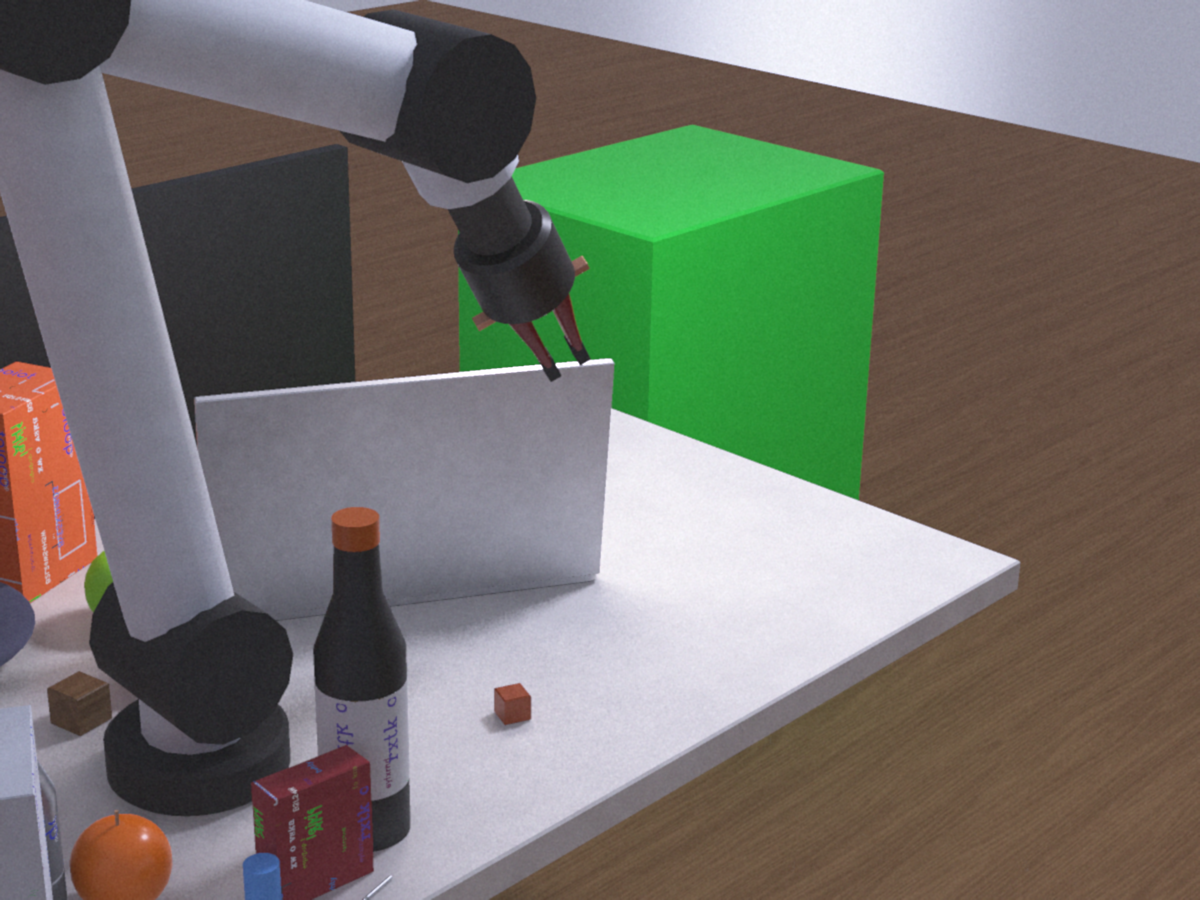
What's the as-the-crow-flies distance from the box at (x=316, y=822) to the cube at (x=512, y=703)? [m]
Answer:
0.24 m.
camera distance: the surface at (x=873, y=424) less than the bottle at (x=365, y=673)? True or false?
Answer:
False.
Straight-line distance, the surface at (x=247, y=701) to the bottle at (x=365, y=673)? [m]
Answer:
0.13 m.
Estimate the camera's range to the box at (x=316, y=822). [m]
Answer:
1.23 m.
Distance of the cube at (x=512, y=703) from the lens? [m]
Answer:
1.44 m.
How far is the surface at (x=612, y=441) from me, looking through this camera? [m]
Answer:
1.94 m.
